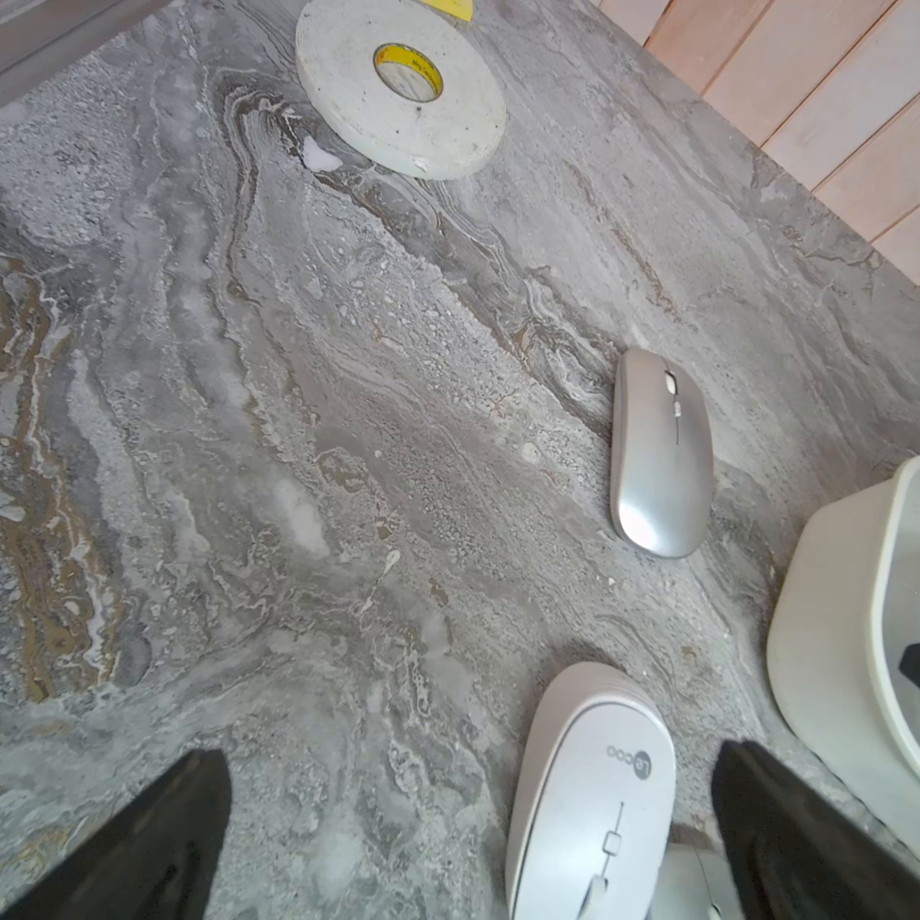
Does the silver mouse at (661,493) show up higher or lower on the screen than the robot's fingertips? higher
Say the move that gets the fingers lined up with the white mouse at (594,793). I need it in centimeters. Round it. right by 4 cm, then down by 9 cm
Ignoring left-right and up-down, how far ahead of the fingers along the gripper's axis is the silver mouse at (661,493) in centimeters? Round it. 16 cm
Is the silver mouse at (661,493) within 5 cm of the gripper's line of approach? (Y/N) N
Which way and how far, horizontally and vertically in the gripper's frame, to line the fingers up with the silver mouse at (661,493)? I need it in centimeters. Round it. right by 9 cm, then down by 3 cm
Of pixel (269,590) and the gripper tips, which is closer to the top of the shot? pixel (269,590)
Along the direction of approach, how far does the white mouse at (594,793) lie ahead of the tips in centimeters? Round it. 5 cm
